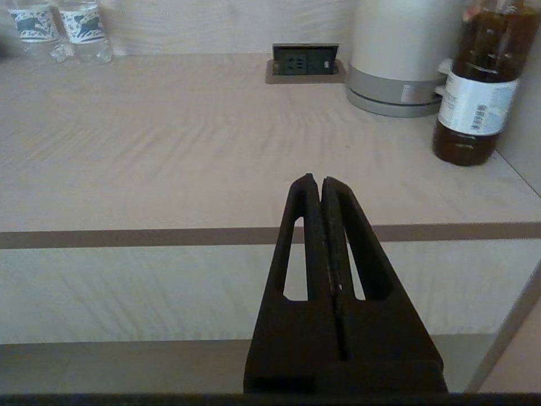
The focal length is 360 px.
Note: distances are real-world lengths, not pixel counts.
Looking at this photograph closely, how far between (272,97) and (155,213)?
0.926 feet

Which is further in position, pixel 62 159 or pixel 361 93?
pixel 361 93

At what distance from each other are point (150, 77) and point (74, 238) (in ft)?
1.288

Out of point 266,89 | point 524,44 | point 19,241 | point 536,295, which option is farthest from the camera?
point 266,89

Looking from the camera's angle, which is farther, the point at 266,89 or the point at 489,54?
the point at 266,89

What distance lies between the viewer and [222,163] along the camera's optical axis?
1.299ft

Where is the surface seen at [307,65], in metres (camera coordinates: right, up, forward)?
(0.063, 0.228, 0.603)

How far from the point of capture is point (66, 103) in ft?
1.792

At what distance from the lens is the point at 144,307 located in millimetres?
362

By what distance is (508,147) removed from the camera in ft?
1.178

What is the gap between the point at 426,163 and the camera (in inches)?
14.68

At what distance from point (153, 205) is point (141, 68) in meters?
0.422

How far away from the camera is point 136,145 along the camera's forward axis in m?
0.438

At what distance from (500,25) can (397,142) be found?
6.11 inches

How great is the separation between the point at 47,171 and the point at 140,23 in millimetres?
421

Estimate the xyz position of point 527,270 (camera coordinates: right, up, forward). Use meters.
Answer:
(0.241, -0.064, 0.324)

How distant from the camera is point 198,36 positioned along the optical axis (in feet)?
2.306

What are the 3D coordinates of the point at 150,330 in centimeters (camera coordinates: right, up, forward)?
(-12.3, -13.2, 38.4)

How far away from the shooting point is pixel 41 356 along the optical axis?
962 mm

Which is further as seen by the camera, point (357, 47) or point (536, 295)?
point (357, 47)

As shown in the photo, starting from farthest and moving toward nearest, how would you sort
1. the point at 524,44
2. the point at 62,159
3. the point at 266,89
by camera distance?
1. the point at 266,89
2. the point at 62,159
3. the point at 524,44

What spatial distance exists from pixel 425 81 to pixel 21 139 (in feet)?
1.626

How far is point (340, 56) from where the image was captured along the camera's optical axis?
2.215ft
